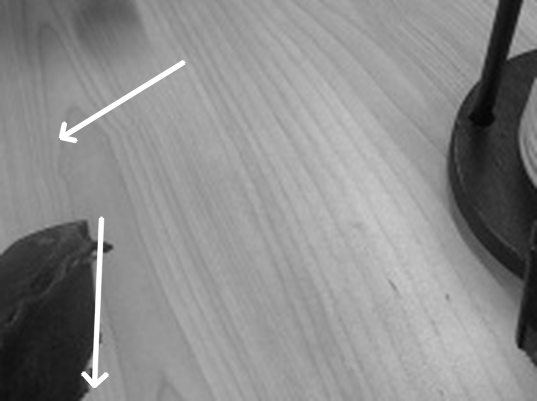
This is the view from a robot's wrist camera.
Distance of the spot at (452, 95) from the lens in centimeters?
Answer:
Approx. 24 cm.
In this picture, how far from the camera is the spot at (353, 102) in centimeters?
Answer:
Approx. 24 cm.
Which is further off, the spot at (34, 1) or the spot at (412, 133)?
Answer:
The spot at (34, 1).
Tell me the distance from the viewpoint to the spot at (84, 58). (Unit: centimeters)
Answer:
Approx. 27 cm.
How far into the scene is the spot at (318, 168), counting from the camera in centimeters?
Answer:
Approx. 22 cm.
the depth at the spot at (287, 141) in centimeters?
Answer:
Approx. 23 cm.
